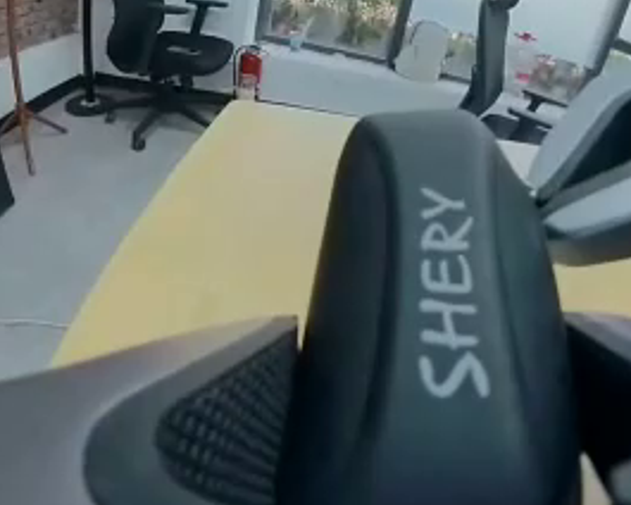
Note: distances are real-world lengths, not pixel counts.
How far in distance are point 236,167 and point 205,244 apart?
13.4 cm

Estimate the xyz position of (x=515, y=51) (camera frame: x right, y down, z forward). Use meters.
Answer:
(1.281, -1.289, 1.833)

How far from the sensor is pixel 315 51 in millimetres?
2177

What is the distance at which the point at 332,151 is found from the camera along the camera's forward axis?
0.497 m

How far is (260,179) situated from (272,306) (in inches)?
7.05

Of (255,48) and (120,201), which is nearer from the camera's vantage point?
(120,201)

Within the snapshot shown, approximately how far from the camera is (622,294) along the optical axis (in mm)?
313

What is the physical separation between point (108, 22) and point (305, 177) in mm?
2281

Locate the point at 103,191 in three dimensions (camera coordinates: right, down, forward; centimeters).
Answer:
(-88.6, -20.4, 147.4)

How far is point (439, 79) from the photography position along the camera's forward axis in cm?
212.3

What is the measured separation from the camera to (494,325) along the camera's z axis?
0.249ft

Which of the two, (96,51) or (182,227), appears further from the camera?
(96,51)

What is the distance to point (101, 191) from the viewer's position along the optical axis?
4.829 feet

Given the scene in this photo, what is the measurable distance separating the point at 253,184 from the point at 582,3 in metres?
2.802

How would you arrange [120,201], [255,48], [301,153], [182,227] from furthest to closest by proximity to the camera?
1. [255,48]
2. [120,201]
3. [301,153]
4. [182,227]

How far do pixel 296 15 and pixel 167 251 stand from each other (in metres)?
2.294

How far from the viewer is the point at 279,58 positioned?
1980mm

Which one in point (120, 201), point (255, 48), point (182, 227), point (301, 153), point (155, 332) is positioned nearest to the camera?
point (155, 332)

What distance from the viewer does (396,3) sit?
6.227 ft

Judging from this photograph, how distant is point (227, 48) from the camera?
1.723m

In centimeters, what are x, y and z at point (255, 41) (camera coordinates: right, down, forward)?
(-45.8, -133.2, 212.8)

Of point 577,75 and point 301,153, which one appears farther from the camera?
point 577,75

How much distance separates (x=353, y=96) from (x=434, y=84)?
0.553 metres
